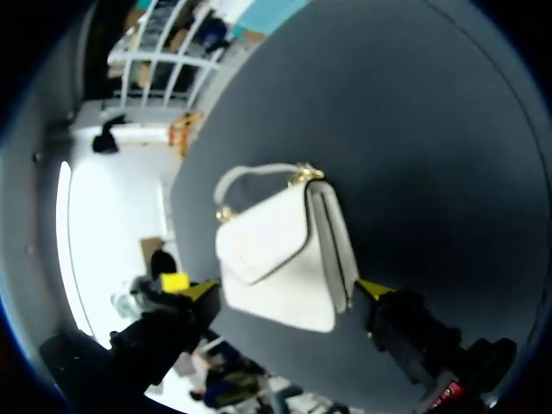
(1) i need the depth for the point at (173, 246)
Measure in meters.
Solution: 2.249
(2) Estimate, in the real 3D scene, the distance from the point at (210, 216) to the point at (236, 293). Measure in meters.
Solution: 0.251
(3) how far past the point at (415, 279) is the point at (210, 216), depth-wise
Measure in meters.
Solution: 0.304
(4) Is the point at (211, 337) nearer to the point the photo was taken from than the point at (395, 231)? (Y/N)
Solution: N
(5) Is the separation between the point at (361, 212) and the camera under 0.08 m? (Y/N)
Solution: N
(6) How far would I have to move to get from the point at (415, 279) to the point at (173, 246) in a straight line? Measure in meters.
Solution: 2.744
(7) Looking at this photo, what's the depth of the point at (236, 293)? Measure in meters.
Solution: 0.237
